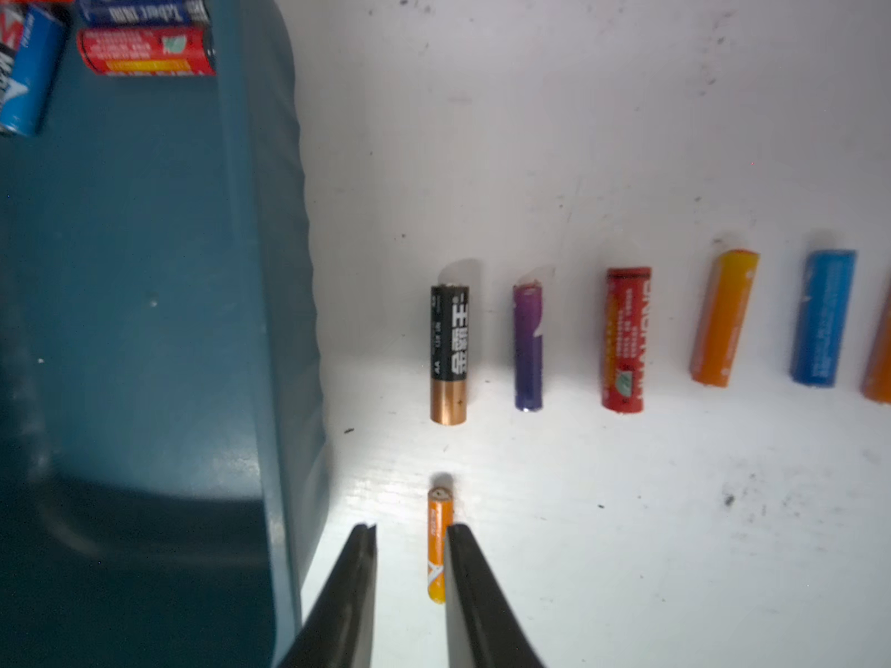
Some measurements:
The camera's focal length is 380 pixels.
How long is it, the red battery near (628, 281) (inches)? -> 1.8 inches
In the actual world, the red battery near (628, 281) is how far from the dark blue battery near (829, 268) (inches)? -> 2.5 inches
